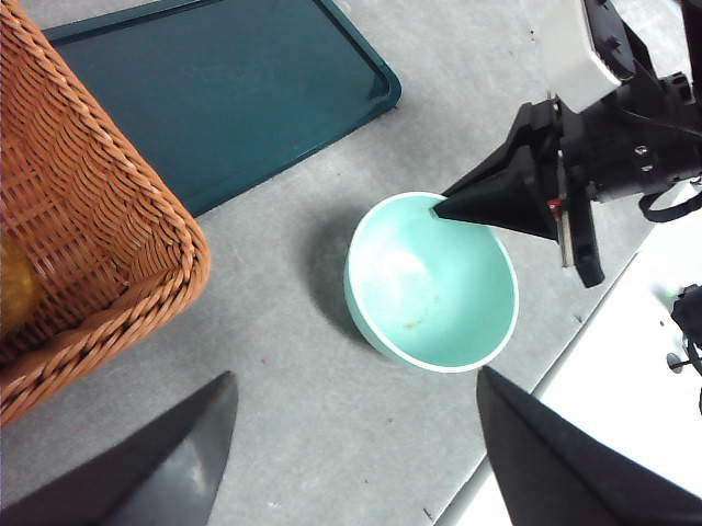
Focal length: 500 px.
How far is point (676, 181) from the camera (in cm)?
25.9
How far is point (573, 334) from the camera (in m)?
0.43
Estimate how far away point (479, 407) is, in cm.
11.9
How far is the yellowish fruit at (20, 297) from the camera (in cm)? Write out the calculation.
Real span ≈ 4.2 cm
Edges: (20, 247), (20, 327)
Apparent span = 327 - 247 = 80 px
Depth = focal length × real span / apparent span = 500 × 4.2 / 80 = 26.2 cm
